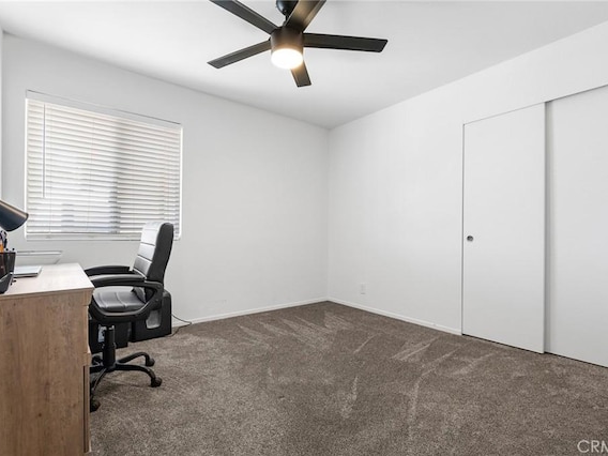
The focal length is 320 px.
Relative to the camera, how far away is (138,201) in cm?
320

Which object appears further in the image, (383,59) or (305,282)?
(305,282)

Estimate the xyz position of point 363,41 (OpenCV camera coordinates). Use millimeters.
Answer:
(387, -1224, 2108)

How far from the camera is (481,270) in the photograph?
3110mm

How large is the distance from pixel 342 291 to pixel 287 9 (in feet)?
11.4

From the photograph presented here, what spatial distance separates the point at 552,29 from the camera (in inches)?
96.6

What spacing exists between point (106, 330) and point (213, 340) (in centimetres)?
104

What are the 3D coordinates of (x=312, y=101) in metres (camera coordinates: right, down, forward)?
(0.09, -1.50, 3.80)

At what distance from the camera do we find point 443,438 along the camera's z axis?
1.60 m

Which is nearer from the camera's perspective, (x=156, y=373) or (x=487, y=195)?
(x=156, y=373)

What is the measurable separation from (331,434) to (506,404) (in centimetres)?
111

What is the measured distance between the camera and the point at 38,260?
8.59ft

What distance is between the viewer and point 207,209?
3625 millimetres

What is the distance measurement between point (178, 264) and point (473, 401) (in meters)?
2.85

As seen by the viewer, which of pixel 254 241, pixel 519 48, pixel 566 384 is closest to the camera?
pixel 566 384

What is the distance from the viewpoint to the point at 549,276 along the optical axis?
2.71 m

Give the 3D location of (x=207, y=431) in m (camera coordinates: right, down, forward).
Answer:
(-0.49, 1.03, 1.62)

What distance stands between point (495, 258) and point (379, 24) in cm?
226

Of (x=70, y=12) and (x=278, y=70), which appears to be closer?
(x=70, y=12)

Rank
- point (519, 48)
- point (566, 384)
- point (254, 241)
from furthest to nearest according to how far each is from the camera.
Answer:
point (254, 241) > point (519, 48) > point (566, 384)

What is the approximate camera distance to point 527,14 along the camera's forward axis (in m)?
2.27

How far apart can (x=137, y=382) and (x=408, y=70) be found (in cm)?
340

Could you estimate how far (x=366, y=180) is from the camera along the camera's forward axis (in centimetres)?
424
